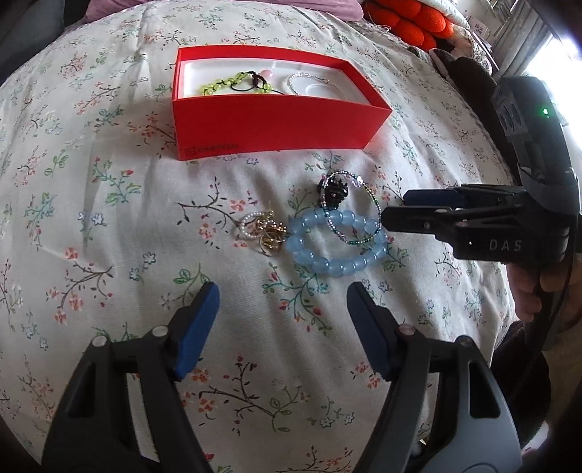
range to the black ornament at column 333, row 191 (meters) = 0.160
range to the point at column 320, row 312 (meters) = 0.133
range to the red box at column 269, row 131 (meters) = 0.155
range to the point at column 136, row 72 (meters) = 0.167
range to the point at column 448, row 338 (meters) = 0.143
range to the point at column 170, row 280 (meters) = 0.118
